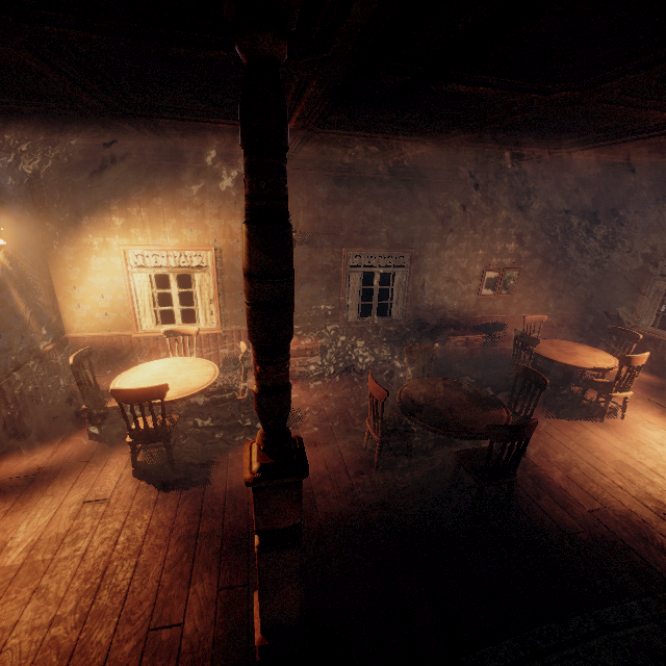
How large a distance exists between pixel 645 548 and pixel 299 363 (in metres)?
5.20

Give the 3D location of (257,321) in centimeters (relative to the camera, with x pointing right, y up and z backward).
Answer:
(-38, 6, -166)

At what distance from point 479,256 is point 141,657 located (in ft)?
26.2

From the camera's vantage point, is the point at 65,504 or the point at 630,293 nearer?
the point at 65,504

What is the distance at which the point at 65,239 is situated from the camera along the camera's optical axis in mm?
5559

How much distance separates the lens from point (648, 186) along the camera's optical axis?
23.7 ft

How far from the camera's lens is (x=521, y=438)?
3266mm

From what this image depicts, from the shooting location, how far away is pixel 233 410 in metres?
5.45

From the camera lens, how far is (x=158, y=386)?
3.73 metres

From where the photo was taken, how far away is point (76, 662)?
2379 mm

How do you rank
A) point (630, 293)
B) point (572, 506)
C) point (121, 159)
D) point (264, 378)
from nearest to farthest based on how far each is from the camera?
point (264, 378), point (572, 506), point (121, 159), point (630, 293)

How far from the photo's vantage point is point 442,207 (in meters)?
6.89

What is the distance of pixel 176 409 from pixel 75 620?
2.57 m

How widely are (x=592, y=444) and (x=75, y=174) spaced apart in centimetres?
897

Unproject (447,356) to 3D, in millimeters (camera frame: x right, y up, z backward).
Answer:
(2541, -517, -7359)

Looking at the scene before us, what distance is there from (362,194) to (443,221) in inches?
73.8

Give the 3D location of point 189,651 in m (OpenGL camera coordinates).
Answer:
(-1.06, -2.35, -2.46)

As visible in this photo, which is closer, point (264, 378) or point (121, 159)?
point (264, 378)

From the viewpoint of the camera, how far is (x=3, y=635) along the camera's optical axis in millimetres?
2514

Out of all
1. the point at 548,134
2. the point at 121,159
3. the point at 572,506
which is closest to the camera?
the point at 548,134

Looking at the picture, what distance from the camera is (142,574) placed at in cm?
296

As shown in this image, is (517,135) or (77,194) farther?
(77,194)

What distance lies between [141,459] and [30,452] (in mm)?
1491
